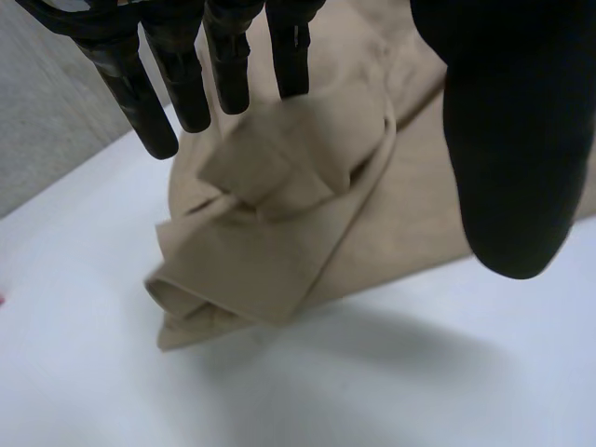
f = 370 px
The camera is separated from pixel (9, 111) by 493 mm.
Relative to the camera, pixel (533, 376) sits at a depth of 149 mm.
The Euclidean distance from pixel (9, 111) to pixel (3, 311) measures 345 mm.
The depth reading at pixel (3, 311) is 286 mm.
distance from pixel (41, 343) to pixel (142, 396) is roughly 109 mm
